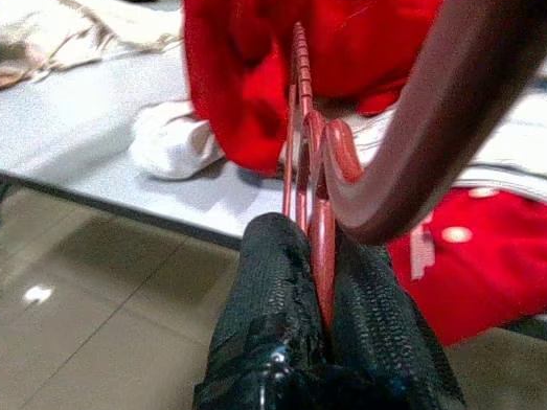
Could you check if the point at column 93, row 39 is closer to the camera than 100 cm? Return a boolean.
True
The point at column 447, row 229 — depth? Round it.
Depth: 20 cm.
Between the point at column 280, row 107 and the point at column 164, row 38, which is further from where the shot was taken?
The point at column 164, row 38 is the farther one.
